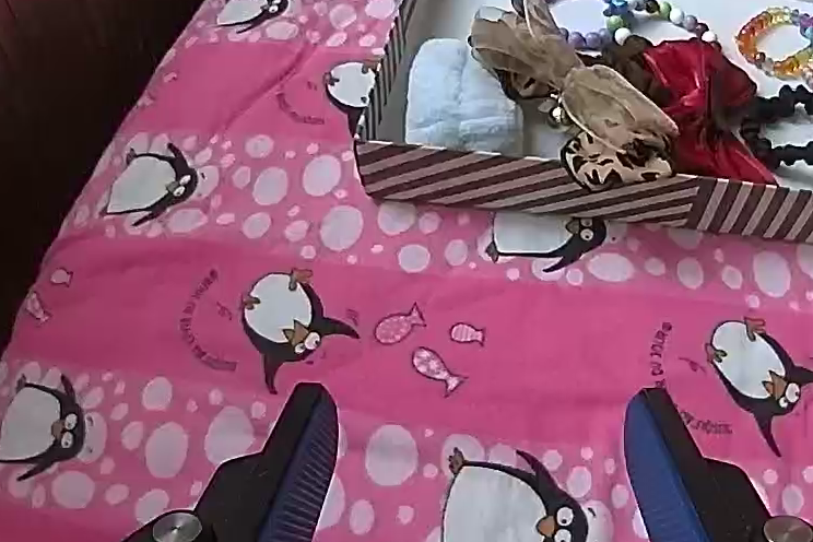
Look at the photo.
- width of the pale blue cloth @ (459,108): 44 millimeters
- distance camera to the pale blue cloth @ (459,108): 276 millimeters
- true distance the striped shallow box @ (391,167) to the red bow @ (707,93): 157 millimeters
